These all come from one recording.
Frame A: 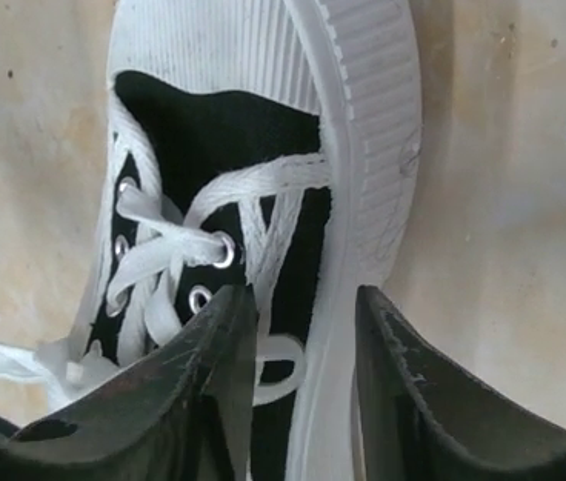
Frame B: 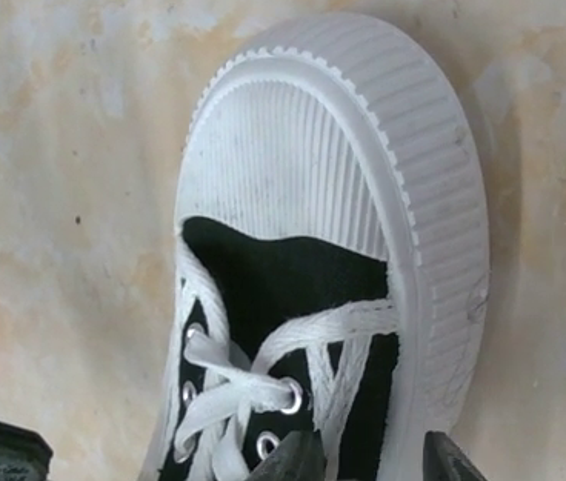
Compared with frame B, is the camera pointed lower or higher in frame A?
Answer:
lower
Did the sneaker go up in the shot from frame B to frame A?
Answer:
yes
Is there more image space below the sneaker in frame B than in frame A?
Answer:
no
